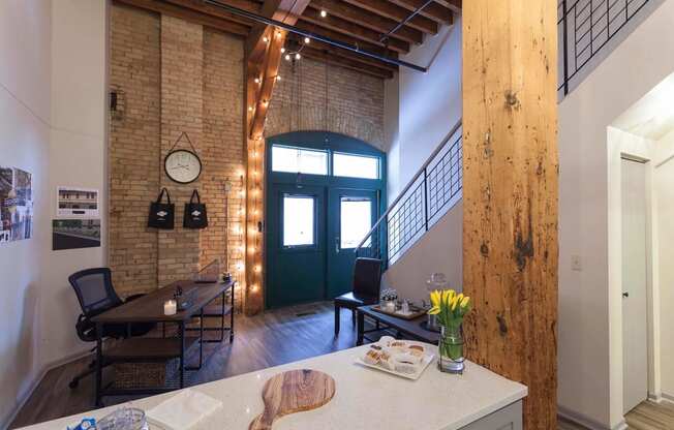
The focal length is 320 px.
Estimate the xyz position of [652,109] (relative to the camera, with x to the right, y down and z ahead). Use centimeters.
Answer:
(224, -75, 227)

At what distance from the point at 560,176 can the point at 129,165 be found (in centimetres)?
500

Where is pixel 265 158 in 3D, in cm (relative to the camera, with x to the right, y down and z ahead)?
(-121, -95, 539)

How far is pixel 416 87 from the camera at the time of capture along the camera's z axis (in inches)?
223

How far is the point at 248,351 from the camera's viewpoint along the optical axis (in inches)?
148

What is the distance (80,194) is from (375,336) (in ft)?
13.0

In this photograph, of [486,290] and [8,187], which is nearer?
[486,290]

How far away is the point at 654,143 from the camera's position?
2.76 meters

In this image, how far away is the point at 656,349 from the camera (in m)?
2.76

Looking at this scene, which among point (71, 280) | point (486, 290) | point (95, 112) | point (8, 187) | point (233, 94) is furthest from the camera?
point (233, 94)

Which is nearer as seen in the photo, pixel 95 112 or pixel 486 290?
pixel 486 290

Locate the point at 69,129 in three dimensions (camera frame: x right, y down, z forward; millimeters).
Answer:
(-2989, -954, 3582)

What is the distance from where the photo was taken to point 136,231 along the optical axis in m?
4.42

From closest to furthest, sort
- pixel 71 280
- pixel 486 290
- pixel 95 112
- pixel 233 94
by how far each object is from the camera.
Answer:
pixel 486 290
pixel 71 280
pixel 95 112
pixel 233 94

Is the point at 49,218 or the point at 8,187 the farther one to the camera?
the point at 49,218

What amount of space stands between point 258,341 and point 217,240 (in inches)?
69.1

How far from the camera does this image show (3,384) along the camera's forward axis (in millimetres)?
2418

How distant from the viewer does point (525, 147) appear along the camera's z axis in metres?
1.28

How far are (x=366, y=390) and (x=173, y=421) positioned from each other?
67 cm

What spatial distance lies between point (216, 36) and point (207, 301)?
4.15 meters

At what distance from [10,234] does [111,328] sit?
1.28 metres

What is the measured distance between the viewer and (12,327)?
2617mm

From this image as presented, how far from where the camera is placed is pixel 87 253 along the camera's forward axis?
3695mm
